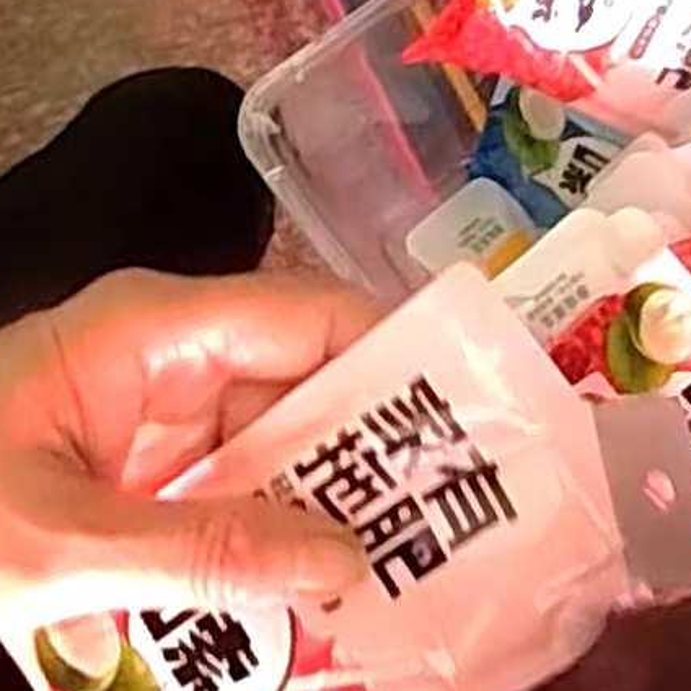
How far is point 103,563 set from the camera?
0.22 metres

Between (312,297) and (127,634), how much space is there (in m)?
0.08

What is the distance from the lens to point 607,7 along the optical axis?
0.34 metres

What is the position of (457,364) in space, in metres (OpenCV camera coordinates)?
(0.022, 0.003, 0.228)

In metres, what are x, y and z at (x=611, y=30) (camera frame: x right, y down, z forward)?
(0.084, -0.100, 0.346)

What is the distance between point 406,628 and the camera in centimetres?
23.9

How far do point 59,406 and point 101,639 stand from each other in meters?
0.07

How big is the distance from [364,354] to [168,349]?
0.125ft

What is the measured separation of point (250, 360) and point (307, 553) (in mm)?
39

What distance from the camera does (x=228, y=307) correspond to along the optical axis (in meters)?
0.23

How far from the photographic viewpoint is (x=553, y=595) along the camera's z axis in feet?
0.74

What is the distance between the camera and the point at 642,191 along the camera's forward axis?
0.36 metres

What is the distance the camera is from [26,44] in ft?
3.44

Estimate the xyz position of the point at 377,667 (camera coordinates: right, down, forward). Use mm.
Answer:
(7, 63, 242)

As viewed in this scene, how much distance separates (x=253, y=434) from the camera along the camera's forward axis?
9.63 inches

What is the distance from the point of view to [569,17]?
344 millimetres

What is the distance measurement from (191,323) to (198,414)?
0.89 inches
